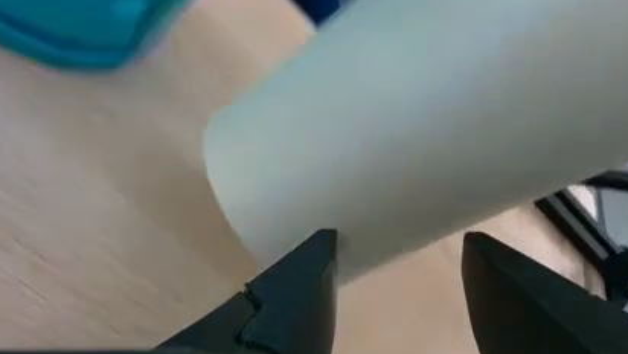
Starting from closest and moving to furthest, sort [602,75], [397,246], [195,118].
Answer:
[602,75]
[397,246]
[195,118]

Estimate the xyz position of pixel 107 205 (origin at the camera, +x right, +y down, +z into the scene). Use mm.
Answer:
(-54, 7, 135)

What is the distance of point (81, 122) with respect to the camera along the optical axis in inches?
5.55

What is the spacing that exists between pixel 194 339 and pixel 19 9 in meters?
0.11

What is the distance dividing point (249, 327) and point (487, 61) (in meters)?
0.06

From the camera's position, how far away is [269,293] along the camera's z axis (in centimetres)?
7.5

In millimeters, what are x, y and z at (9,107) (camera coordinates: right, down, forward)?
(-76, -18, 131)

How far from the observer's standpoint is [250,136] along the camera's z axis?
11.5 cm

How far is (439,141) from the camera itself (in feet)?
0.31

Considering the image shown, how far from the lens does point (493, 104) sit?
8.7 centimetres

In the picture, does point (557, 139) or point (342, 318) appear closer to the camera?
point (557, 139)

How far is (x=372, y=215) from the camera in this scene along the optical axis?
109 mm

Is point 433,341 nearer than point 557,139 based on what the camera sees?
No

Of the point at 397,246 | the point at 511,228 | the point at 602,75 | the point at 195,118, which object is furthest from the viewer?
the point at 511,228

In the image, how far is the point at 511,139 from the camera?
8.9cm

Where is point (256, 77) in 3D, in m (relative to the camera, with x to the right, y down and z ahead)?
(-0.022, -0.039, 0.193)

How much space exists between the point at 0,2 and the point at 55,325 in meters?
0.08

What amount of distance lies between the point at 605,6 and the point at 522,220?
22.43 inches

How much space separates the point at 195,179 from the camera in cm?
15.6

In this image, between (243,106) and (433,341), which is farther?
(433,341)

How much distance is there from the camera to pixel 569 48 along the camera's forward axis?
79 millimetres

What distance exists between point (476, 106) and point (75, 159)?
0.341ft

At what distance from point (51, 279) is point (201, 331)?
7.2 cm
